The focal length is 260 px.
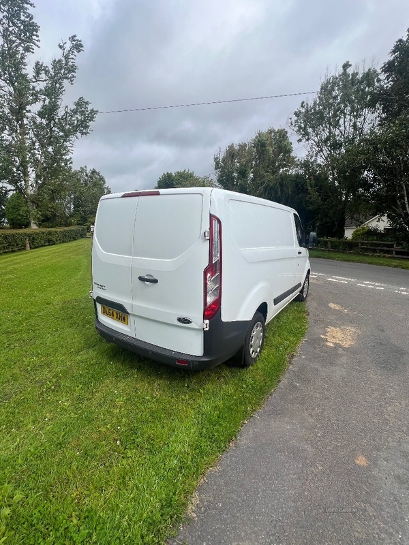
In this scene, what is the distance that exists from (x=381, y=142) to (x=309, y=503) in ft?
54.5

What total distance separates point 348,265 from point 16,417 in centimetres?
1422

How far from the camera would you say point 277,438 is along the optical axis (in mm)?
2221

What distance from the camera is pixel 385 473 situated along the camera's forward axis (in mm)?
1910

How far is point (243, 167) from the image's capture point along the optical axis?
1057 inches

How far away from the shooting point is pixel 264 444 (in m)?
2.15

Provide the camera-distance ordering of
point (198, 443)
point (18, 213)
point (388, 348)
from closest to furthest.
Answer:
point (198, 443)
point (388, 348)
point (18, 213)

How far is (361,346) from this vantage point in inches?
158

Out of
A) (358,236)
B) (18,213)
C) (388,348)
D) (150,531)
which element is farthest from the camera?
(18,213)

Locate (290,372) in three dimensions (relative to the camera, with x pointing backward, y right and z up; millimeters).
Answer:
(-3268, 1073, -1242)

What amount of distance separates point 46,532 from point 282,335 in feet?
11.6

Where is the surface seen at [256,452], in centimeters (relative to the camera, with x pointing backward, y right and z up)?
(-207, 41, -142)

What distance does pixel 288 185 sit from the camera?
23.2 metres

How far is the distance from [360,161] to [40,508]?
685 inches

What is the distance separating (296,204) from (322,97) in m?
8.80

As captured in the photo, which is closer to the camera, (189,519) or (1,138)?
(189,519)

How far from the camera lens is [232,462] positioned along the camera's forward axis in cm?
198

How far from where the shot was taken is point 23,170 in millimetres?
22016

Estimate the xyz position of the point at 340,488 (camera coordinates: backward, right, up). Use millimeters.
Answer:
(-1786, 925, -1467)

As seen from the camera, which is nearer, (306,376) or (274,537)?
(274,537)

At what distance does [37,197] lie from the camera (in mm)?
23344

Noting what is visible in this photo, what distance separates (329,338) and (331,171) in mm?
20860

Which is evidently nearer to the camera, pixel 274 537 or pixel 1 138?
pixel 274 537
